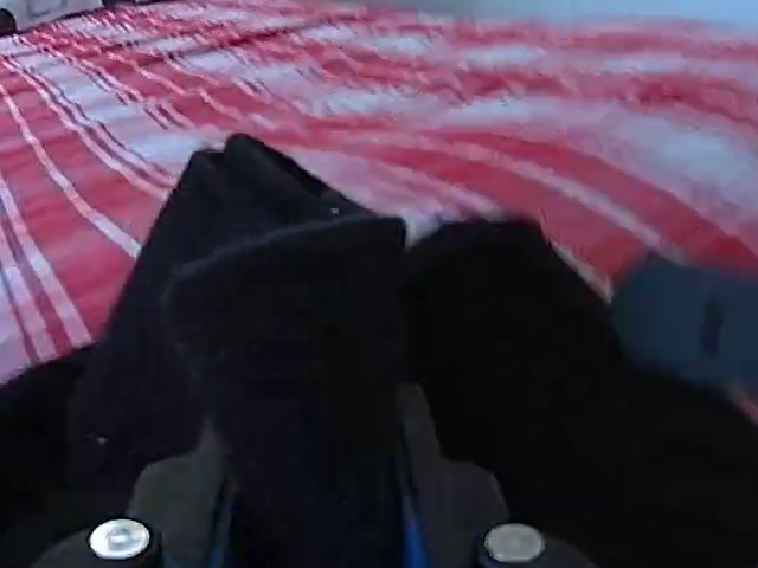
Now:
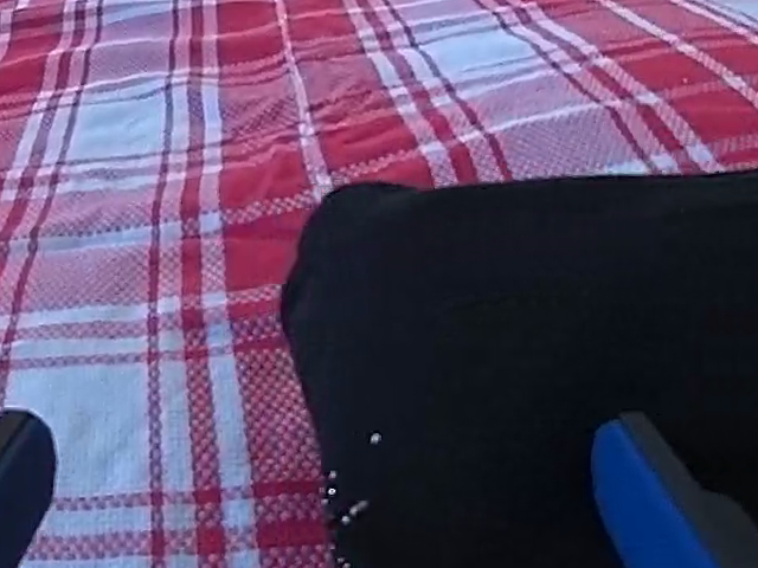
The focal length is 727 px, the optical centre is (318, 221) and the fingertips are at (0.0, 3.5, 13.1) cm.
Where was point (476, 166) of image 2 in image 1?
out of view
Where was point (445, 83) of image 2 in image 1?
out of view
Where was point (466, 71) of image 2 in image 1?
out of view
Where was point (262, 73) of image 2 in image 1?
out of view
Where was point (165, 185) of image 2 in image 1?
out of view
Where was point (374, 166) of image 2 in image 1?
out of view
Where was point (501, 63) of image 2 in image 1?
out of view
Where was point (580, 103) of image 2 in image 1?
[8, 331]
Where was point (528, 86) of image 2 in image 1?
out of view
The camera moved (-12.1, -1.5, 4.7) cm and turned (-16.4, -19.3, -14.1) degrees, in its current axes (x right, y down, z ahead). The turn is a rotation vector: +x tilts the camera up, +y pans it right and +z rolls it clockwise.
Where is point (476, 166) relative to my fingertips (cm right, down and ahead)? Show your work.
Same point in image 1: out of view, so can't triangulate
Depth ~ 23.4 cm
Right of the camera = (x - centre x) * depth / focal length = (476 - 318) * 23.4 / 727 = 5.1 cm
Down from the camera = (y - centre y) * depth / focal length = (166 - 221) * 23.4 / 727 = -1.8 cm
From the fingertips = (right, down, depth) - fingertips = (5.1, -1.8, 23.4) - (0.0, 3.5, 13.1) = (5.1, -5.3, 10.3) cm
Between the fingers? no
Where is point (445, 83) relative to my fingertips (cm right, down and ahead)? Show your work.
Same point in image 1: out of view, so can't triangulate
Depth ~ 28.9 cm
Right of the camera ~ 5.2 cm
Down from the camera ~ -5.6 cm
From the fingertips = (right, down, depth) - fingertips = (5.2, -5.6, 28.9) - (0.0, 3.5, 13.1) = (5.2, -9.1, 15.8) cm
Between the fingers? no
